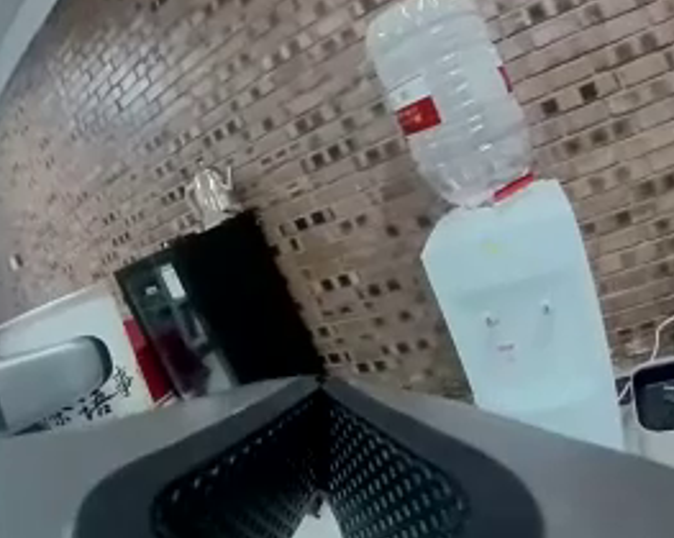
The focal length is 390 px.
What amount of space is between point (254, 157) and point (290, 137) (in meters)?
0.169

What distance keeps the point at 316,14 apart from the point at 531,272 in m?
0.933

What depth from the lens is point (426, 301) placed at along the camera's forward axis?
124.9 centimetres

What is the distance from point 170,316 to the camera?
1.163 meters

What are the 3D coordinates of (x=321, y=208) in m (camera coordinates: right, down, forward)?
(-0.051, -0.198, 1.266)

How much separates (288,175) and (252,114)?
0.813 ft

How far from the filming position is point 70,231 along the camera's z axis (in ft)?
6.721

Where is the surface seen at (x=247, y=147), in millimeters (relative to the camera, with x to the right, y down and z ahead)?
(-317, -423, 1288)

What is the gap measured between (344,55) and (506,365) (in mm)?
922

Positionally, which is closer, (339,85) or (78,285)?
(339,85)

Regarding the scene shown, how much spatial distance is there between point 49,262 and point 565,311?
2.935 metres

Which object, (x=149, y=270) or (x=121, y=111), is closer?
(x=149, y=270)

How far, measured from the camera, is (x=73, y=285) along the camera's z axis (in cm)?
227.5

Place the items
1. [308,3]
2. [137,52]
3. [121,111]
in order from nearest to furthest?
[308,3], [137,52], [121,111]

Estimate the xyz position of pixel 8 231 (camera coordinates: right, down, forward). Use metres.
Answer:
(-2.624, -0.211, 2.538)

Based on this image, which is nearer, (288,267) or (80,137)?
(288,267)

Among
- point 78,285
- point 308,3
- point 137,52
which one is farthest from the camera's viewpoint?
point 78,285

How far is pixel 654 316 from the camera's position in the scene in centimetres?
96.2

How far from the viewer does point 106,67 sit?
1430 mm

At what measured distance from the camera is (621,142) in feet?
2.712

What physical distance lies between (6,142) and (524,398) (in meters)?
3.205

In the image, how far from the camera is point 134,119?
146.8 cm

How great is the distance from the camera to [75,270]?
2186 millimetres
